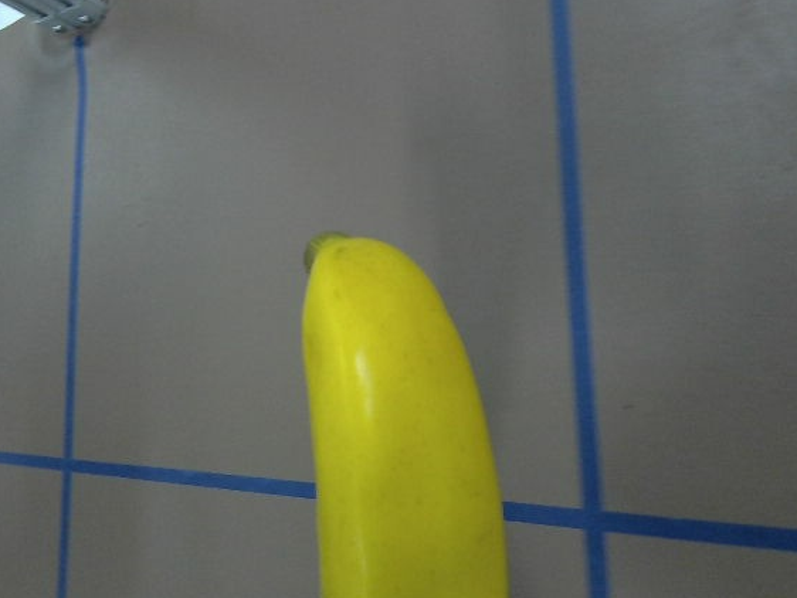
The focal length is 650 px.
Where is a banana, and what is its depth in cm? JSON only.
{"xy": [410, 523], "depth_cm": 12.6}
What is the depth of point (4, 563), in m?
0.541
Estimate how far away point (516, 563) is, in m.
0.346
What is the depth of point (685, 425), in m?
0.316
